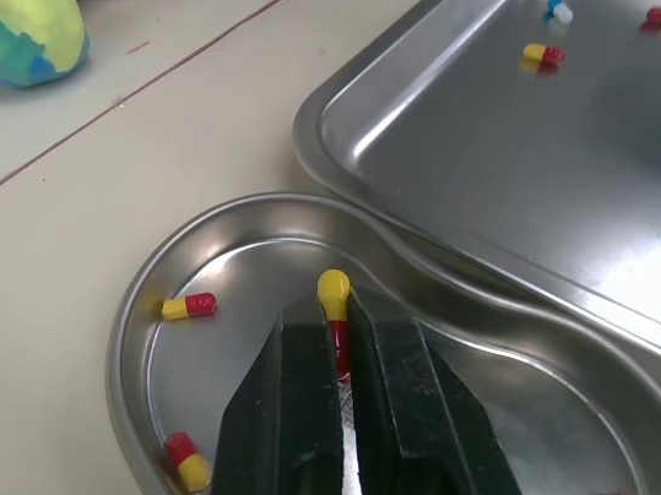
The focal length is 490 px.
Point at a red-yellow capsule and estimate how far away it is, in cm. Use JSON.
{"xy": [191, 467], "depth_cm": 13.9}
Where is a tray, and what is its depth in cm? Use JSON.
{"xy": [584, 406], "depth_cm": 14.8}
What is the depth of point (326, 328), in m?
0.078
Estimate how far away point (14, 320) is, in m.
0.177
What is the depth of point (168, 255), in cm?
17.4
